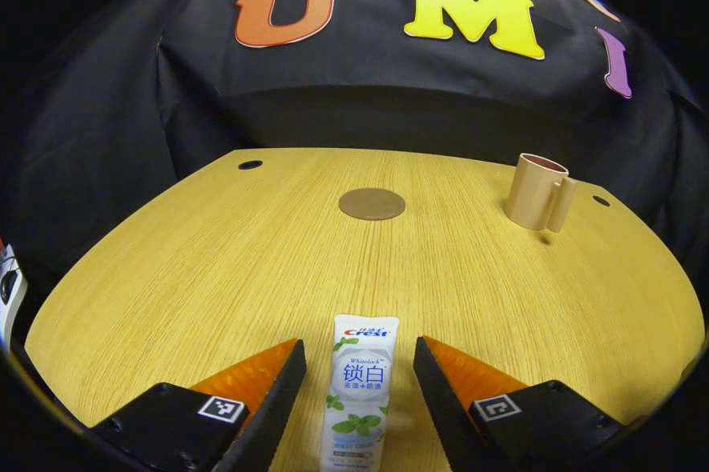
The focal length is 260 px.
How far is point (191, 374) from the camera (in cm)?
13.8
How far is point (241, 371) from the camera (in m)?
0.096
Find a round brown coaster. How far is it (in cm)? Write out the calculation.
Location: (372, 204)
Endpoints: (338, 204), (405, 204)
Apparent span = 405 - 338 = 67 px
True span ≈ 9.7 cm
Distance = focal length · true span / apparent span = 260 · 9.7 / 67 = 37.6 cm
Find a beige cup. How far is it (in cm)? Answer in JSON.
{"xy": [538, 192], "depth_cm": 27.0}
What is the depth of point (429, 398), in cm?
10.7
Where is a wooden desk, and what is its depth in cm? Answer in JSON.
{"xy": [215, 268], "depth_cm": 23.9}
